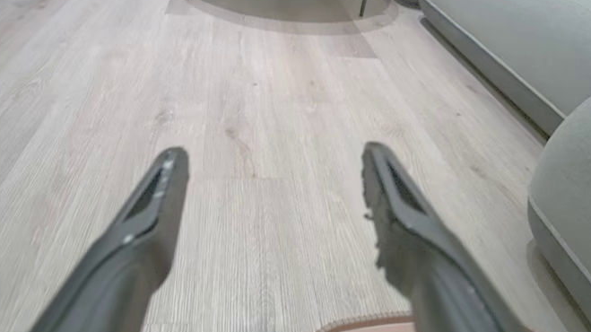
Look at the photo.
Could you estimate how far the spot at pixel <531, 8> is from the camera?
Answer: ~1110 millimeters.
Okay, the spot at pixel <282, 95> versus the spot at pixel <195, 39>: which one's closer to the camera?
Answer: The spot at pixel <282, 95>.
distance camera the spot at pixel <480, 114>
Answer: ~1194 millimeters.
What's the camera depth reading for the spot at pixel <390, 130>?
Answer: ~1090 millimeters.
